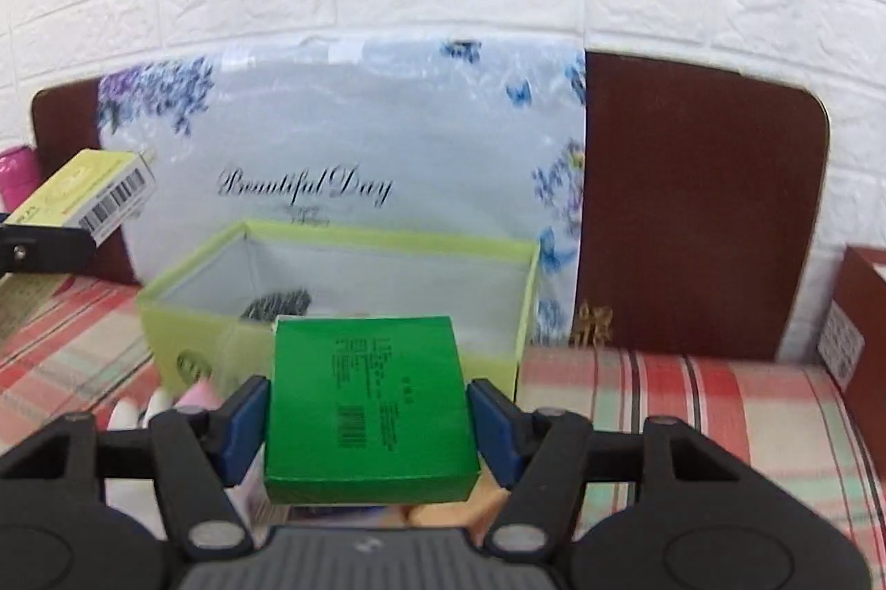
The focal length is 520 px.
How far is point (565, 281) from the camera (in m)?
0.40
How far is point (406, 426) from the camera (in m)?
0.12
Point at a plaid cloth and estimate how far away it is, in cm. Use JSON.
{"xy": [678, 402], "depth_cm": 32.5}
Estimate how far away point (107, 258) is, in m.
0.59
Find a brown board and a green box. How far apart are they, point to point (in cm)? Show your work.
Brown board: at (705, 201), depth ≈ 33.2 cm
Green box: at (369, 409), depth ≈ 12.7 cm
Offset in the image plane ≈ 27.2 cm
Depth offset = 33.2 - 12.7 = 20.5 cm
Distance = √(offset in the image plane² + depth offset²) = √(27.2² + 20.5²) = 34.1 cm
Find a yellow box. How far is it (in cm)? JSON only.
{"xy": [98, 197], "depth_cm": 20.1}
